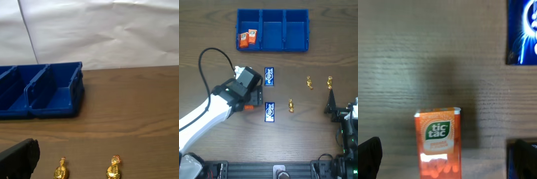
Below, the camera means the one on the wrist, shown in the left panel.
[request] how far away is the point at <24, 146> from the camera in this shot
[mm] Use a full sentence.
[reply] The distance between the lens and the point at <24, 146> is 89 millimeters.
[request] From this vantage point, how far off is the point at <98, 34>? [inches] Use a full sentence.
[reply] From the viewpoint of this photo, the point at <98, 34> is 22.0 inches away.
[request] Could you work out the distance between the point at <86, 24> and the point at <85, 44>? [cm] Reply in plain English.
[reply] Straight-line distance, the point at <86, 24> to the point at <85, 44>: 7.0 centimeters.
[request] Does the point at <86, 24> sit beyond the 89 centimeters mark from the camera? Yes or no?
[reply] No.
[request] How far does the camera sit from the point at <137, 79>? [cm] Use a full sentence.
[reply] The point at <137, 79> lies at roughly 51.6 centimeters from the camera.
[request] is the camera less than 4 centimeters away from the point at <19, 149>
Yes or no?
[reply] No.
